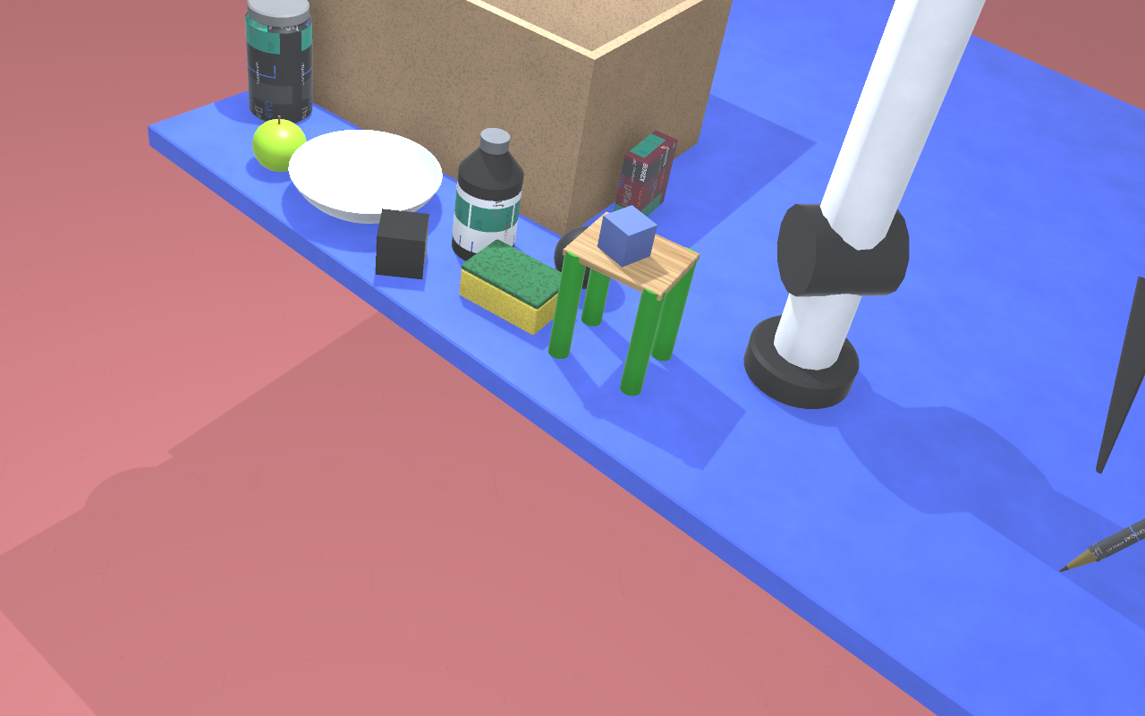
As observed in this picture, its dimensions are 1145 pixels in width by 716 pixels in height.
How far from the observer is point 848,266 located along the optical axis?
1.04 meters

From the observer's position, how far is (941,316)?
4.259 ft

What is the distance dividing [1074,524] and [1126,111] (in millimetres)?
938

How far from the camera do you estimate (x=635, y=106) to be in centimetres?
129.5

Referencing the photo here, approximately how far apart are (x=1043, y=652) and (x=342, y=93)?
0.98 meters

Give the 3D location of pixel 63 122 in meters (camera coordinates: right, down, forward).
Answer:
(-1.243, -0.575, 2.833)

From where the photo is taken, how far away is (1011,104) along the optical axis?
1723mm

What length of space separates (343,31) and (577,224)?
1.168 feet

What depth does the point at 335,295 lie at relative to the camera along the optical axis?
2.49 metres

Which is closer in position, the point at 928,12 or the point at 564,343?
the point at 928,12

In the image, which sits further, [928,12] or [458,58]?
[458,58]

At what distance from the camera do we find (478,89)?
50.11 inches

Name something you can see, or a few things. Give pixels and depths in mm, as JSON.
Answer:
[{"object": "sponge", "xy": [511, 285], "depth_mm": 1162}, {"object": "box", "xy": [646, 174], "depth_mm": 1291}]

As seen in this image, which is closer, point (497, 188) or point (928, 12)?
point (928, 12)

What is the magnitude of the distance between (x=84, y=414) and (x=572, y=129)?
1329mm

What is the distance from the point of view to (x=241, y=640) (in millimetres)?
1835

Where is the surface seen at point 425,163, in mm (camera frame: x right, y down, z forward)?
(-168, -222, 1322)

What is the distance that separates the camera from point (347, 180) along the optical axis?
1322 millimetres
